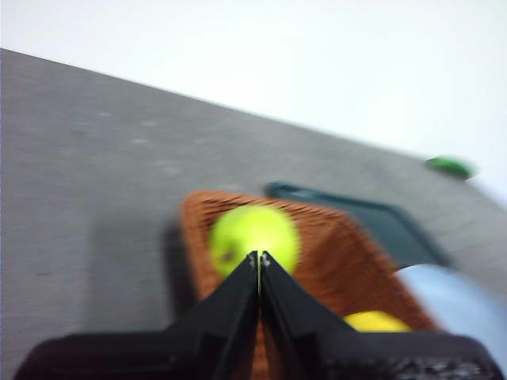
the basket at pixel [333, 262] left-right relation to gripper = right
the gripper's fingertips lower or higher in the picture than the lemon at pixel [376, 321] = higher
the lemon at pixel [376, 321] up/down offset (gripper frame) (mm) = 108 down
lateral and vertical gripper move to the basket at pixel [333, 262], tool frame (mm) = 76 to the right, 129 down
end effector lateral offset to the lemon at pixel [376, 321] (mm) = 84 to the right
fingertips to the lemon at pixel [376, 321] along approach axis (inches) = 3.7
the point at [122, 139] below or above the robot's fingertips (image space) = above
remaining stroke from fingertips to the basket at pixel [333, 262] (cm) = 20.9
